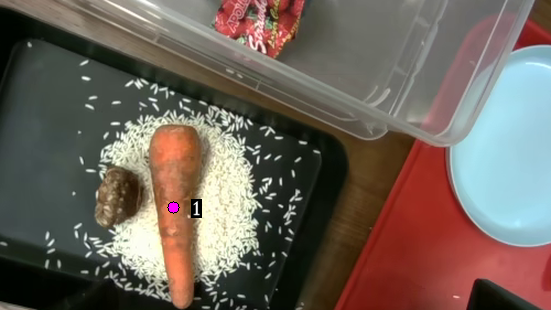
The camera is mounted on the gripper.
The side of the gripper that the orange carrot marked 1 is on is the left.
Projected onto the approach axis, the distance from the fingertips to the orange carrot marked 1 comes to 0.149 meters.
